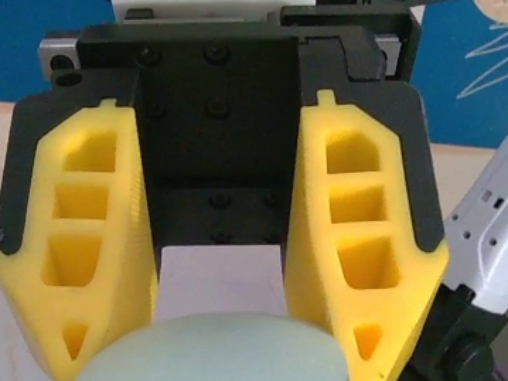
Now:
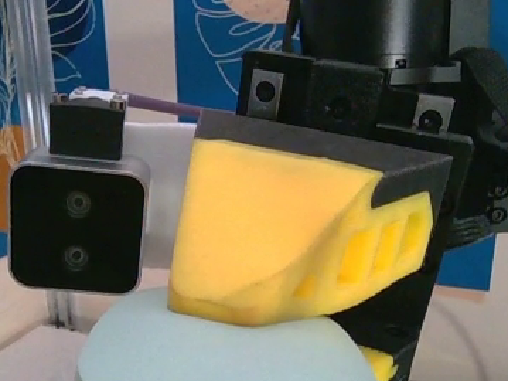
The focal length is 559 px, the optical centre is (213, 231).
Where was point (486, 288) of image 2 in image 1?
hidden
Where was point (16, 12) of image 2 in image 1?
out of view
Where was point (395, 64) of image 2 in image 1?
out of view
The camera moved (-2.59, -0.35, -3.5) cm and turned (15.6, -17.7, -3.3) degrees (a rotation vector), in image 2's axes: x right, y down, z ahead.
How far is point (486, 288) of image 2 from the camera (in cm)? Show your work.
Match in image 1: hidden, so can't triangulate
Estimated depth: about 67.2 cm
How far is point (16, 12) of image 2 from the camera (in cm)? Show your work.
Match in image 1: out of view, so can't triangulate
Estimated depth: about 79.9 cm
